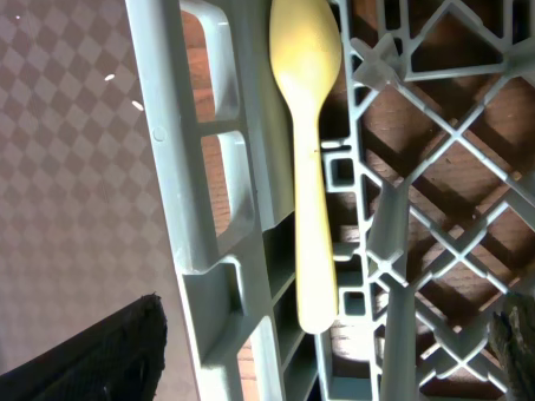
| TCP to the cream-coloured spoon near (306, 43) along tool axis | 8.6 cm |
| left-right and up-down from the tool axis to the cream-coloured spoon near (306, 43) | 0.8 cm to the left / 6.0 cm up |
